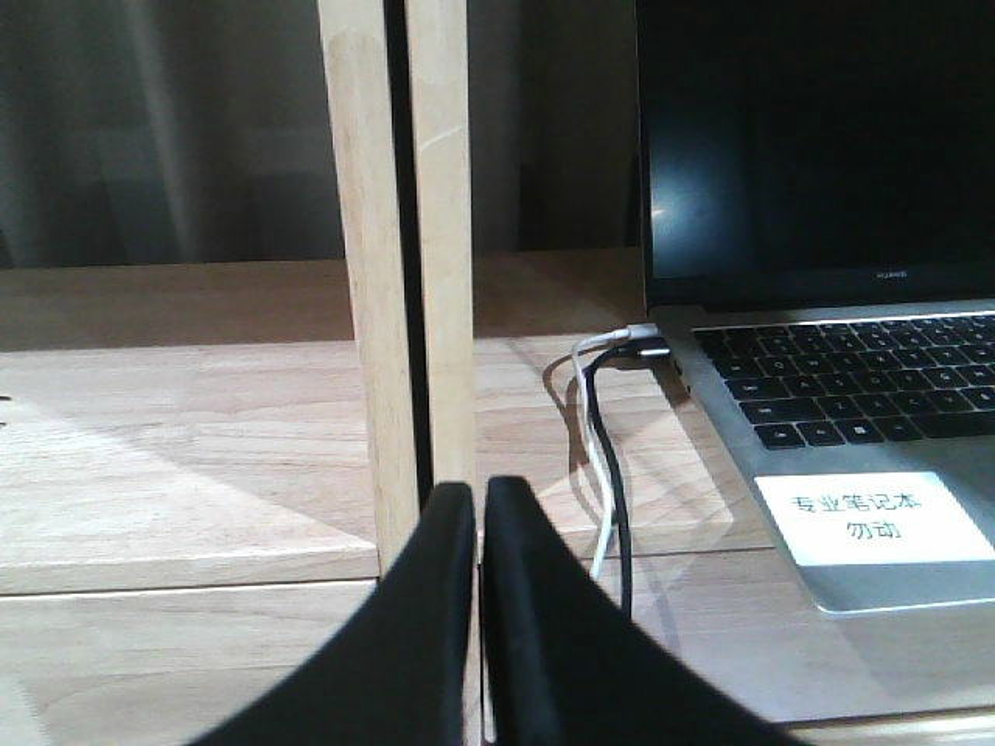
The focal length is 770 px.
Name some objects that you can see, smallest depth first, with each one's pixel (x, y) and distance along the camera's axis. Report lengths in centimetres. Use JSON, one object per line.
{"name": "black cable", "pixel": [621, 513], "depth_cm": 32.8}
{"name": "white cable", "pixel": [596, 459], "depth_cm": 35.2}
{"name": "silver laptop", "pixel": [818, 176], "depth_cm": 46.7}

